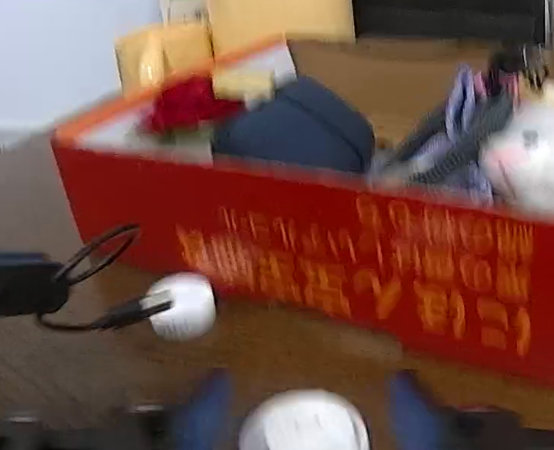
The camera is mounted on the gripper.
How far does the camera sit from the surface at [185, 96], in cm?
30.4cm
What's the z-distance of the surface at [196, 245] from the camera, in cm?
24.8cm
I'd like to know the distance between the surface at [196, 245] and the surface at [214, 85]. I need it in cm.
10.1cm
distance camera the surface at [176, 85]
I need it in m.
0.311m
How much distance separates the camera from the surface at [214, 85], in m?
0.302m
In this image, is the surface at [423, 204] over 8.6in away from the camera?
No
